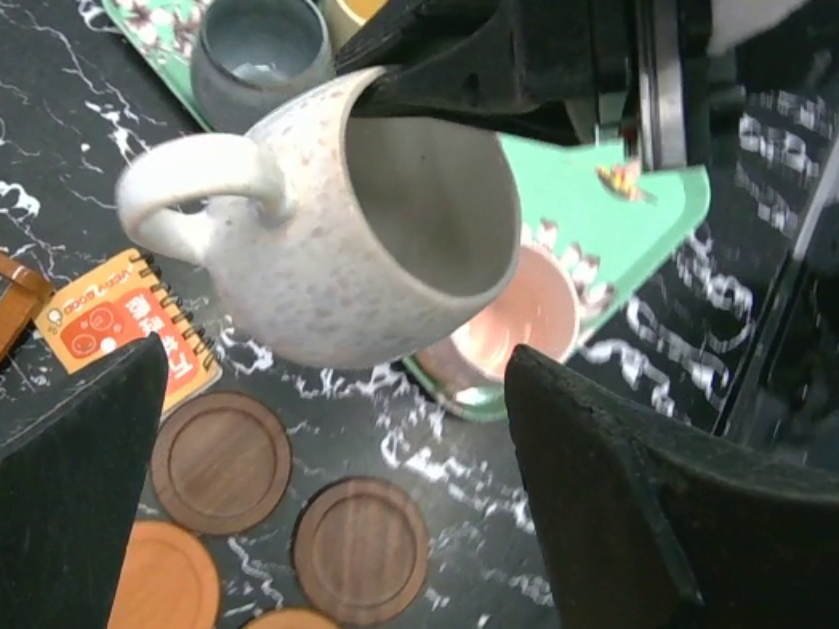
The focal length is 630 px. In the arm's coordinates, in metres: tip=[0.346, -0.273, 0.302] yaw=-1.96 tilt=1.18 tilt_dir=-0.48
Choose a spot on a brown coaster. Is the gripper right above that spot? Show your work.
Brown coaster: pixel (220, 456)
Going straight down, the gripper lands at: (250, 426)
Offset right in the image ≈ -0.018 m
Offset up in the image ≈ -0.019 m
Image right, in the arm's axes = (cos(yaw), sin(yaw)) = (cos(-1.96), sin(-1.96)) = (-0.379, -0.925)
Image up, in the arm's axes = (-sin(yaw), cos(yaw)) = (0.925, -0.379)
Move = offset right * image right + offset up * image up = -0.018 * (-0.379, -0.925) + (-0.019) * (0.925, -0.379) = (-0.011, 0.024) m
New position = tip + move = (0.346, -0.273) + (-0.011, 0.024) = (0.335, -0.249) m
Distance to move = sqrt((-0.011)^2 + 0.024^2) = 0.026 m
Lined up (within 0.02 m)? 0.026 >= 0.02, so no
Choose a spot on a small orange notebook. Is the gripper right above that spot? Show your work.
Small orange notebook: pixel (117, 304)
Going straight down, the gripper lands at: (250, 426)
Offset right in the image ≈ -0.090 m
Offset up in the image ≈ 0.075 m
Image right, in the arm's axes = (cos(yaw), sin(yaw)) = (cos(-1.96), sin(-1.96)) = (-0.379, -0.925)
Image up, in the arm's axes = (-sin(yaw), cos(yaw)) = (0.925, -0.379)
Move = offset right * image right + offset up * image up = -0.090 * (-0.379, -0.925) + 0.075 * (0.925, -0.379) = (0.103, 0.055) m
New position = tip + move = (0.346, -0.273) + (0.103, 0.055) = (0.449, -0.218) m
Distance to move = sqrt(0.103^2 + 0.055^2) = 0.117 m
Lined up (within 0.02 m)? 0.117 >= 0.02, so no
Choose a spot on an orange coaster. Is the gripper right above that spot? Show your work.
Orange coaster: pixel (164, 615)
Going straight down, the gripper lands at: (250, 426)
Offset right in the image ≈ -0.046 m
Offset up in the image ≈ -0.112 m
Image right, in the arm's axes = (cos(yaw), sin(yaw)) = (cos(-1.96), sin(-1.96)) = (-0.379, -0.925)
Image up, in the arm's axes = (-sin(yaw), cos(yaw)) = (0.925, -0.379)
Move = offset right * image right + offset up * image up = -0.046 * (-0.379, -0.925) + (-0.112) * (0.925, -0.379) = (-0.086, 0.085) m
New position = tip + move = (0.346, -0.273) + (-0.086, 0.085) = (0.260, -0.188) m
Distance to move = sqrt((-0.086)^2 + 0.085^2) = 0.121 m
Lined up (within 0.02 m)? 0.121 >= 0.02, so no
